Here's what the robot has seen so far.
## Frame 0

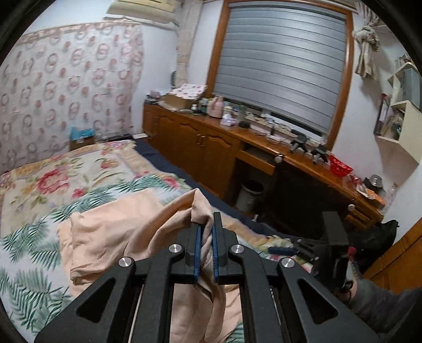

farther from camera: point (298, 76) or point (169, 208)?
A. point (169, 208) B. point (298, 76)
B
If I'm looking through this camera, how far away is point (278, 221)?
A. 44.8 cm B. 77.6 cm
B
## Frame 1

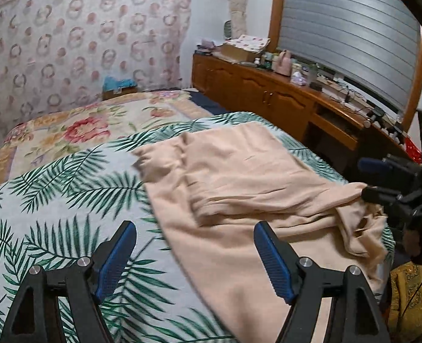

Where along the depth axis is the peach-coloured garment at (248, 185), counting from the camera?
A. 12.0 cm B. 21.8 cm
B
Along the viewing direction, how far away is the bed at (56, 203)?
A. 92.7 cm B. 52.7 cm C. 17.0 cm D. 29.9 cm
C
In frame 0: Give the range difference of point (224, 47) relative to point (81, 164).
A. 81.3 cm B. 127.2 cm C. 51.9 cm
C
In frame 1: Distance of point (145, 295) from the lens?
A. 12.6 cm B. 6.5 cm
A
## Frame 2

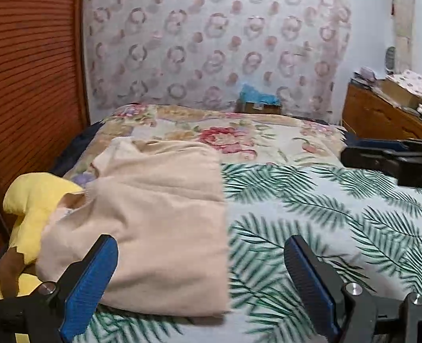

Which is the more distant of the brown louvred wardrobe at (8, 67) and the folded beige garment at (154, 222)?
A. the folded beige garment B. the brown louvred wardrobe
B
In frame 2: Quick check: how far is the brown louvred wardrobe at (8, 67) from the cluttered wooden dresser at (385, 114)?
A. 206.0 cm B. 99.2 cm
A
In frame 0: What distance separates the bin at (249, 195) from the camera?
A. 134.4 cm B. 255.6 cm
A
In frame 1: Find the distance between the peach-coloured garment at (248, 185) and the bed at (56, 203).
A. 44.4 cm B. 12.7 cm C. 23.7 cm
C
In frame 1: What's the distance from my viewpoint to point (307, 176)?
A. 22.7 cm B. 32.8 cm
A
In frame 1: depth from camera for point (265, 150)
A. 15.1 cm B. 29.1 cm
B
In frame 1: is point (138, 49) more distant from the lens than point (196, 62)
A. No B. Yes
A
